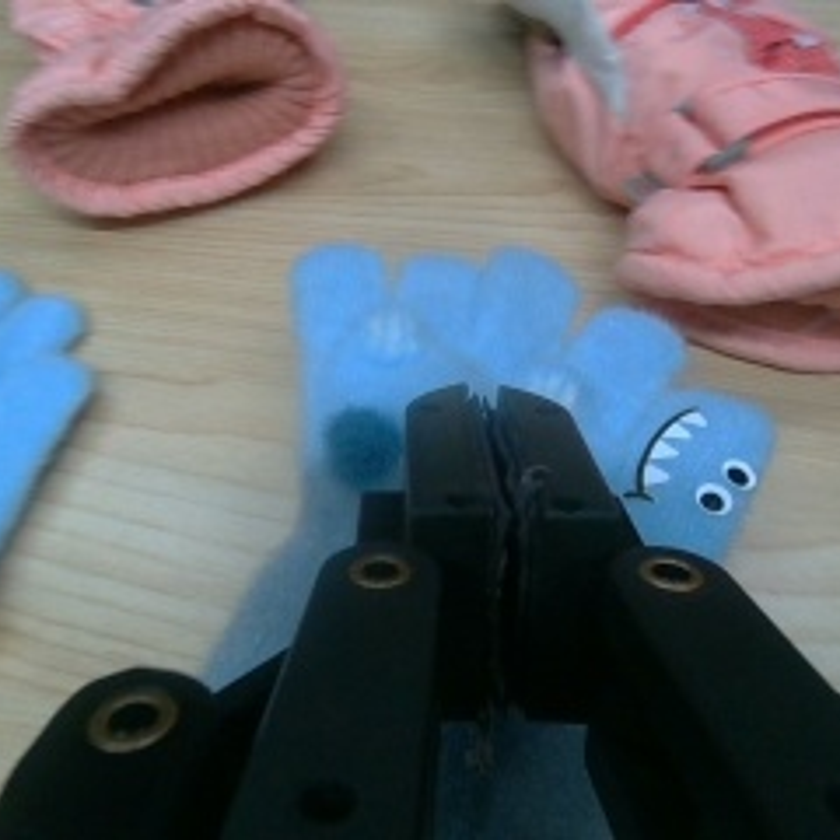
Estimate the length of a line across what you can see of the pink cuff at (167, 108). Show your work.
Real span ≈ 9.3 cm
Edge pixels: (12, 108), (341, 108)
Apparent span = 341 - 12 = 329 px
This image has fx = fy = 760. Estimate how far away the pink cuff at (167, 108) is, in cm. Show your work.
Depth = focal length · real span / apparent span = 760 · 9.3 / 329 = 21.5 cm
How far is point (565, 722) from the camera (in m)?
0.076
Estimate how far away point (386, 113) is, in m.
0.268
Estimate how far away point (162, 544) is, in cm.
17.4
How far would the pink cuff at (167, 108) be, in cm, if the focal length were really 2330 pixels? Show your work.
Depth = focal length · real span / apparent span = 2330 · 9.3 / 329 = 65.9 cm
